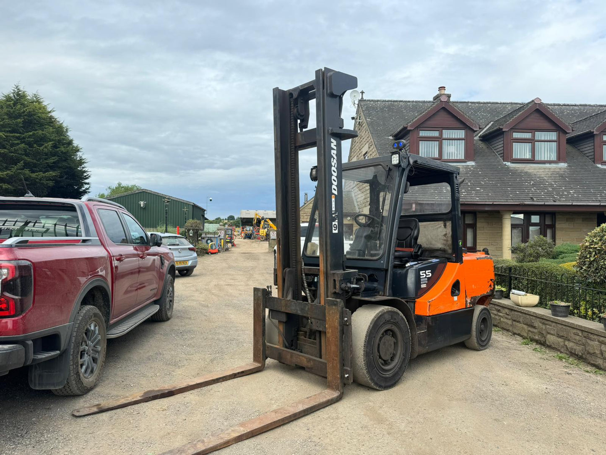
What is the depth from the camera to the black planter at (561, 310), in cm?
625.4
